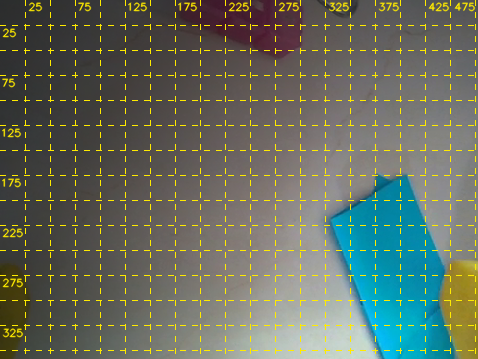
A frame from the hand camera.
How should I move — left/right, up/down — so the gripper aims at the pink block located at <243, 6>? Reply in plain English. 0.008 m to the right and 0.027 m up should do it.
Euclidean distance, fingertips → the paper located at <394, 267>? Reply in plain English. approx 0.244 m
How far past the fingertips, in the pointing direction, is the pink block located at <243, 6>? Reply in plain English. Looks like 0.211 m.
